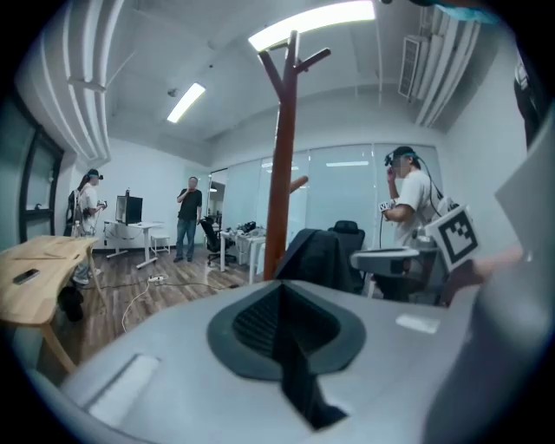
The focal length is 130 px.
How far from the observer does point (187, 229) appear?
2.624 meters

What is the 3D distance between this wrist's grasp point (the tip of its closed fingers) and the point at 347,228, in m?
1.956

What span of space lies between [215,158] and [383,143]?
4517 millimetres

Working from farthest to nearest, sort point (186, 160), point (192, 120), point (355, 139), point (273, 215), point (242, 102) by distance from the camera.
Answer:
point (186, 160) → point (192, 120) → point (242, 102) → point (355, 139) → point (273, 215)

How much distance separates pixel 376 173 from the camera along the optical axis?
1.787m

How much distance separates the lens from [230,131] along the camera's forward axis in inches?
134.36

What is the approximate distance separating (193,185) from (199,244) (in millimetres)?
2226

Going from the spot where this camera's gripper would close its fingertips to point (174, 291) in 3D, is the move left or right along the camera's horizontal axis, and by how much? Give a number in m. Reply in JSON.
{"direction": "left", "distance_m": 1.504}

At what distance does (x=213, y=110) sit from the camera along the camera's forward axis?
241.3 cm

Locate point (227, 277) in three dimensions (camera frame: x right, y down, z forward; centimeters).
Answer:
(-94.8, 107.9, 222.6)

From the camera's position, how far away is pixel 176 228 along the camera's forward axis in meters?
3.228

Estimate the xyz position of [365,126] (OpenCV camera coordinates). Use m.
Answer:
(1.581, -1.698, 1.822)

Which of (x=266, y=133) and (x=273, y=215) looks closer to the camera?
(x=273, y=215)

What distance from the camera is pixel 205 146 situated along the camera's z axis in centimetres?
373.6

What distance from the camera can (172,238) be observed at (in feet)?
10.251

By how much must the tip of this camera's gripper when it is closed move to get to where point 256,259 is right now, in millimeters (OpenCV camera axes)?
(-368, 601, 1925)

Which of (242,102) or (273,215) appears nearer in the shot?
(273,215)

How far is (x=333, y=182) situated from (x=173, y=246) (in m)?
4.386

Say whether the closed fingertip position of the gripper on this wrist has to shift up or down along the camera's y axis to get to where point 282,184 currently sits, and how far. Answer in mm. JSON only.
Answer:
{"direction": "up", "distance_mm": 105}

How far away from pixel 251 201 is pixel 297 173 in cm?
120.6

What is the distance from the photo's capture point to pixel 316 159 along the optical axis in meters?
2.280

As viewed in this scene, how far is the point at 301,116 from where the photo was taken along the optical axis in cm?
241.9

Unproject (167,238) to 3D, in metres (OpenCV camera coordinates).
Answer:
(-2.931, 0.501, 2.838)

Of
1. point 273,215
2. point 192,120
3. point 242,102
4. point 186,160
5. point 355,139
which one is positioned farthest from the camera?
point 186,160

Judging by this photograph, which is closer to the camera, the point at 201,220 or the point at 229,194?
the point at 201,220

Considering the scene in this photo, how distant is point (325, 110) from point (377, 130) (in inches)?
44.34

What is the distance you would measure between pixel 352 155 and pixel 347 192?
0.686 m
